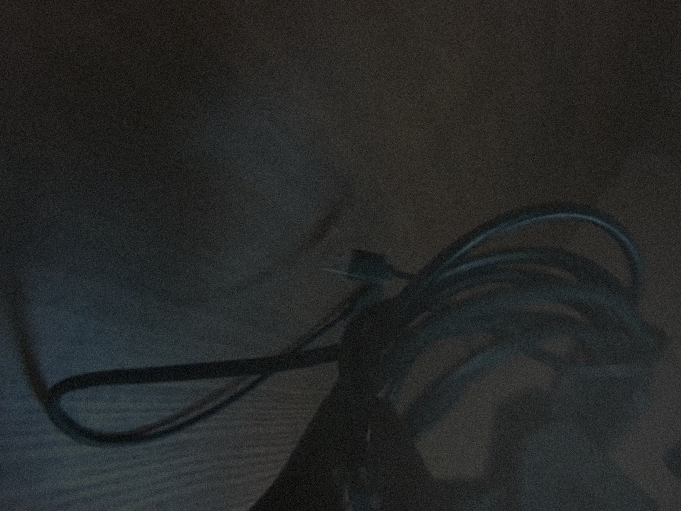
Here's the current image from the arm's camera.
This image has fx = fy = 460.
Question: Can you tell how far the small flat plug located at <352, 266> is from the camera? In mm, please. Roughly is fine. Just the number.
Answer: 253

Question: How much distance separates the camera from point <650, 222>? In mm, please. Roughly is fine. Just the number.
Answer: 704

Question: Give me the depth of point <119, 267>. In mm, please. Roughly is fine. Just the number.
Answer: 153

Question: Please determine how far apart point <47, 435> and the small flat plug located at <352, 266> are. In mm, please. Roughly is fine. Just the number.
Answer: 152

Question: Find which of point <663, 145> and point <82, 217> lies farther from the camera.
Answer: point <663, 145>

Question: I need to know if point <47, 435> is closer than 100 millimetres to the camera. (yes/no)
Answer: no

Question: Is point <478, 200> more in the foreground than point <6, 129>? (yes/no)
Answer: no

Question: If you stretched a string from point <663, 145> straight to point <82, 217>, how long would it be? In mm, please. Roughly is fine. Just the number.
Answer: 813

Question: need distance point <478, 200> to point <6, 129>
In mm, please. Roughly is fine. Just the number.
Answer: 300

